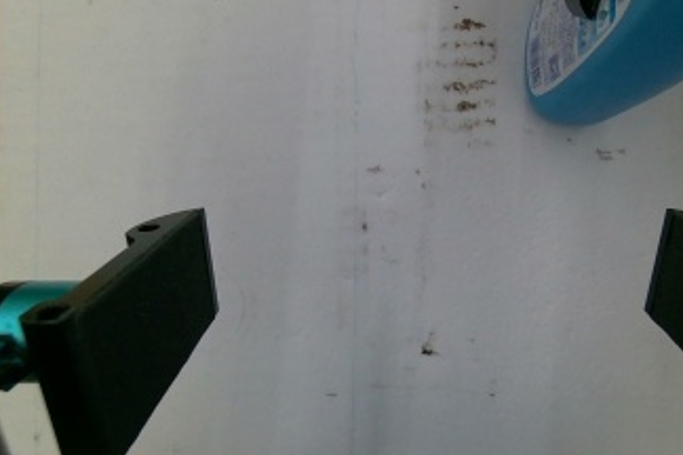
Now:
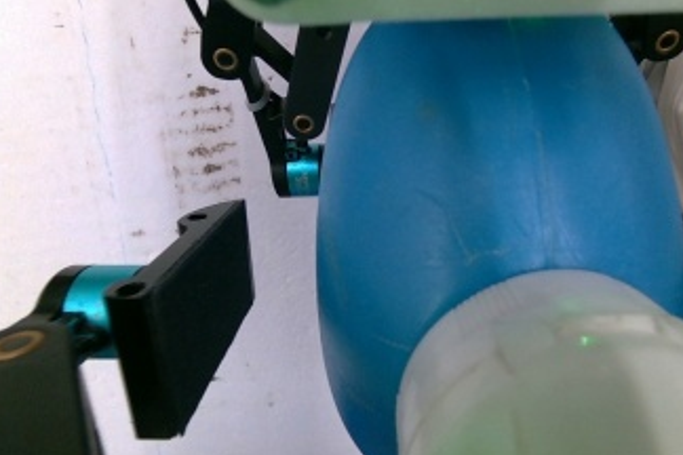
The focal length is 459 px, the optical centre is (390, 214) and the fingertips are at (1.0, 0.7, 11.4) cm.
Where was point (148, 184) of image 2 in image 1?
[395, 116]
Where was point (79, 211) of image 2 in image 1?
[317, 138]
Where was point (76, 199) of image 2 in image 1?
[317, 125]
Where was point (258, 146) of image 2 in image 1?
[518, 87]
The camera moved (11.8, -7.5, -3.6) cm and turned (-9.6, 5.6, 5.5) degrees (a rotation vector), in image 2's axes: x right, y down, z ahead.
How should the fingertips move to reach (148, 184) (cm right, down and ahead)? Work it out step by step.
Same point in image 1: (395, 116)
Lens distortion: small
Without the rotation = (395, 116) rotated by (9.6, -5.6, -5.5) degrees = (335, 33)
Shift in x = 335 − 148 = 187 px
Pixels from centre = 335 − 390 = -55 px
Depth = (focal length × move right − pixels from centre × move ahead) ÷ shift = (459 × 11.8 − (-55) × (-3.6)) ÷ 187 = (5416.2 − 198) ÷ 187 = 5218.2 ÷ 187 = 27.9 cm
Right of the camera = (x − centre x) × depth ÷ focal length = (148 − 390) × 27.9 ÷ 459 = -14.7 cm
Down from the camera = (y − centre y) × depth ÷ focal length = (184 − 214) × 27.9 ÷ 459 = -1.8 cm
From the fingertips = (right, down, depth) − fingertips = (-14.7, -1.8, 27.9) − (1.0, 0.7, 11.4) = (-15.7, -2.5, 16.5) cm
Would closing now pinch that exact spot? no
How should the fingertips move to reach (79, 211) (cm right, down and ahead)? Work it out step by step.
Same point in image 1: (317, 138)
Lens distortion: small
Without the rotation = (317, 138) rotated by (9.6, -5.6, -5.5) degrees = (255, 64)
Shift in x = 255 − 79 = 176 px
Pixels from centre = 255 − 390 = -135 px
Depth = (focal length × move right − pixels from centre × move ahead) ÷ shift = (459 × 11.8 − (-135) × (-3.6)) ÷ 176 = (5416.2 − 486) ÷ 176 = 4930.2 ÷ 176 = 28.0 cm
Right of the camera ≈ -19.2 cm
Down from the camera ≈ -0.2 cm
From the fingertips = (right, down, depth) − fingertips = (-19.2, -0.2, 28.0) − (1.0, 0.7, 11.4) = (-20.2, -0.9, 16.6) cm
Would closing now pinch that exact spot? no
